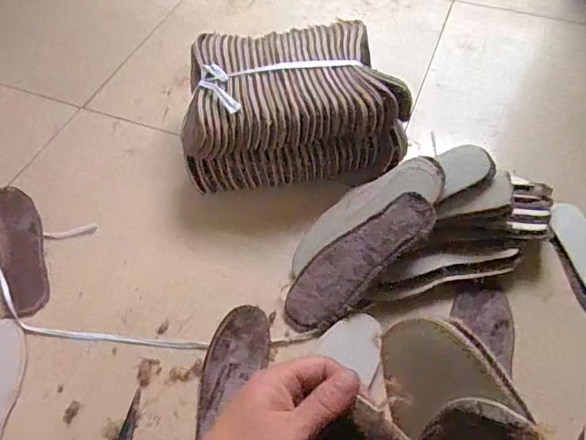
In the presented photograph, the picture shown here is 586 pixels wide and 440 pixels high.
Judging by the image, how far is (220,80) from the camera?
746 millimetres

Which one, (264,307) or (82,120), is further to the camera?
(82,120)

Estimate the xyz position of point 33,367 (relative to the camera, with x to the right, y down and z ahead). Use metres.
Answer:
(-0.351, 0.199, 0.649)

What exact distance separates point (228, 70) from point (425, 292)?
1.473ft

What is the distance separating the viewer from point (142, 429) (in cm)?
59.6

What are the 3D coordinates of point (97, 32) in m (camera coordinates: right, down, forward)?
(-0.473, -0.453, 1.157)

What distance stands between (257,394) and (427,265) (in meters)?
0.407

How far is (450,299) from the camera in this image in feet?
2.186

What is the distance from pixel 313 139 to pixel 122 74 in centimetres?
51.4

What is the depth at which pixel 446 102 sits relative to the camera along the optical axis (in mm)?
918

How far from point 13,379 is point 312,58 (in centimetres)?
63.4

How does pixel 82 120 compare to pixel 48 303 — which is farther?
pixel 82 120

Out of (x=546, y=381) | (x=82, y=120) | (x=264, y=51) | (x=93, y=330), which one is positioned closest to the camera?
(x=546, y=381)

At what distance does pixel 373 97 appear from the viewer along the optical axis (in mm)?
699

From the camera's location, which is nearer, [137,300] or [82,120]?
[137,300]

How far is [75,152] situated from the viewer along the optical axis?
0.893 meters

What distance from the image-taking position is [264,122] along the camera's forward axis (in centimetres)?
69.2

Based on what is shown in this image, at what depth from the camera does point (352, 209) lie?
675mm

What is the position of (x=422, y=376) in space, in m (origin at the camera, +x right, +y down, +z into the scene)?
(0.080, 0.097, 0.297)

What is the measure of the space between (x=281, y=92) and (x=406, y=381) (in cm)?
50.7

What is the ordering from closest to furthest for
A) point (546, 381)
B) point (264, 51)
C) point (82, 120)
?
1. point (546, 381)
2. point (264, 51)
3. point (82, 120)

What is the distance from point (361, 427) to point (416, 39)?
0.923 metres

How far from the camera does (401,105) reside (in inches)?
27.54
